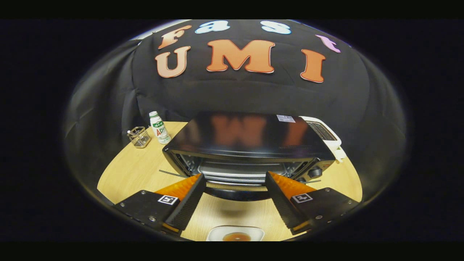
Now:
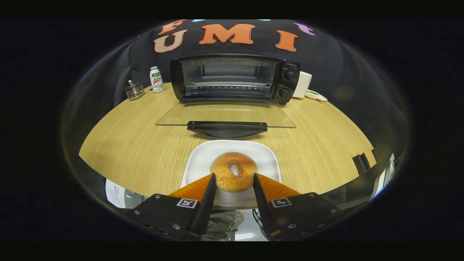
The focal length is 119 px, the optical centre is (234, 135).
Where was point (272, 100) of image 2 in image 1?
hidden
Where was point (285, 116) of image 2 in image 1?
hidden
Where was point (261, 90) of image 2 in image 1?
hidden
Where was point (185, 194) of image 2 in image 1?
on the gripper
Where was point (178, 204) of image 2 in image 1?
on the gripper
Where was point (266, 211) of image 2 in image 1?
on the gripper
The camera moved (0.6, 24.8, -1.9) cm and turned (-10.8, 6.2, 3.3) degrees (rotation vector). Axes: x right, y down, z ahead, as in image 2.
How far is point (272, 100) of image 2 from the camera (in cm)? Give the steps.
Match in image 1: hidden, so can't triangulate
Depth by eye ≈ 33.9 cm
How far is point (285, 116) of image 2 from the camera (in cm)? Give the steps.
Match in image 1: hidden, so can't triangulate
Depth by eye ≈ 32.5 cm
